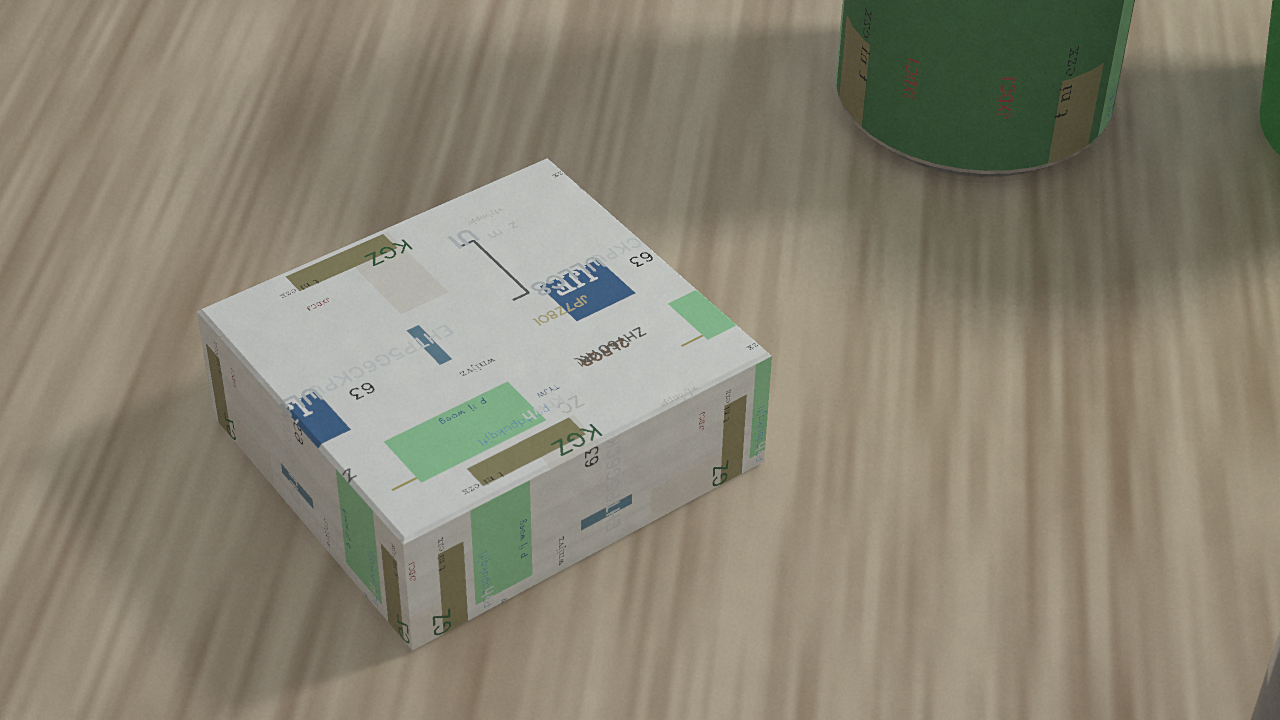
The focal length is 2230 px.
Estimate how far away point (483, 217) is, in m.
0.45
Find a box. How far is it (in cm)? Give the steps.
Location: (484, 395)
Edge pixels: (280, 494), (682, 278)
Span in pixels = sqrt((682 - 280)^2 + (494 - 278)^2) = 456 px
Actual span: about 8.9 cm
Depth = focal length * actual span / span in pixels = 2230 * 8.9 / 456 = 43.5 cm
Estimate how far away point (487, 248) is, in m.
0.45
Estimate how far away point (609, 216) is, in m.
0.45
